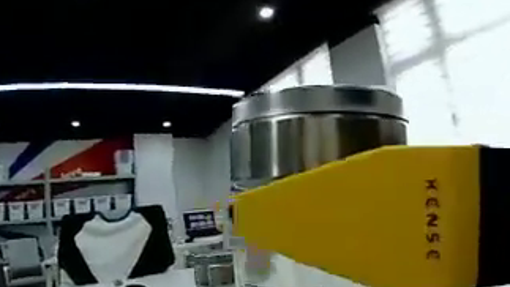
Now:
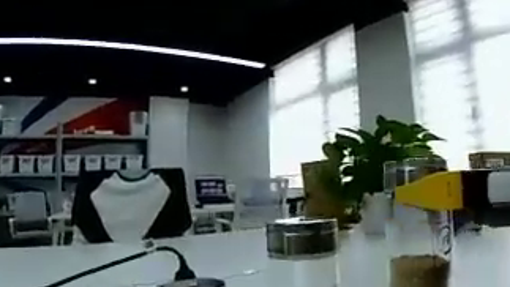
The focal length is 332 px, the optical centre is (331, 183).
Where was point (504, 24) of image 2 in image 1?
[475, 25]
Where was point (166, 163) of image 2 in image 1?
[149, 200]
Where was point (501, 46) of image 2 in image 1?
[474, 47]
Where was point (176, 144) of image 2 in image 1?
[161, 180]
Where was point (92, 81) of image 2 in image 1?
[75, 123]
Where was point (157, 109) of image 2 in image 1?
[141, 147]
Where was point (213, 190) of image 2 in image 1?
[203, 222]
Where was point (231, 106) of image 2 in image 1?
[213, 137]
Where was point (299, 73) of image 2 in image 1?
hidden
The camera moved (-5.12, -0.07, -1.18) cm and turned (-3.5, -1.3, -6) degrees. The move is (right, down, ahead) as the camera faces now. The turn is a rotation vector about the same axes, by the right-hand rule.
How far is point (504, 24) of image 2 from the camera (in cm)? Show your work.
In image 1: (475, 25)
Lens distortion: too large to triangulate
Estimated depth ~ 213.7 cm
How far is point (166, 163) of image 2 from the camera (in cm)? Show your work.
In image 1: (149, 200)
Lens distortion: too large to triangulate
Estimated depth ~ 475.8 cm
